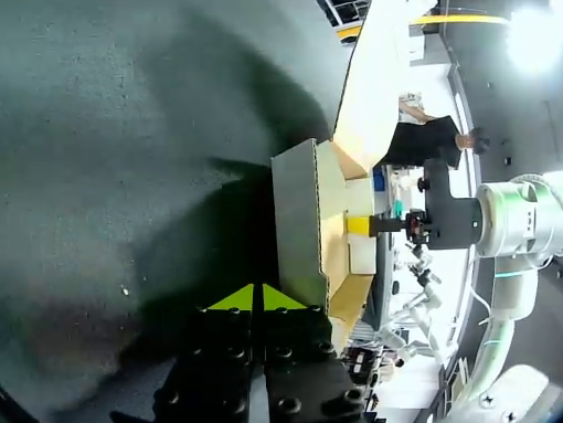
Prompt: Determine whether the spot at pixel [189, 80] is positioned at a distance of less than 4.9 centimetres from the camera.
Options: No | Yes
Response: No

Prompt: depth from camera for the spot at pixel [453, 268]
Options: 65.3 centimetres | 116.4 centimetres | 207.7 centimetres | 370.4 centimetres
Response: 370.4 centimetres

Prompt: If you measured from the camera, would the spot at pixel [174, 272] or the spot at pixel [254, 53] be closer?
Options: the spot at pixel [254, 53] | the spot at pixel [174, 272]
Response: the spot at pixel [174, 272]

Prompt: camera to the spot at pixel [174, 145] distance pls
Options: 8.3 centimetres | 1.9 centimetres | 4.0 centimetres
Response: 8.3 centimetres

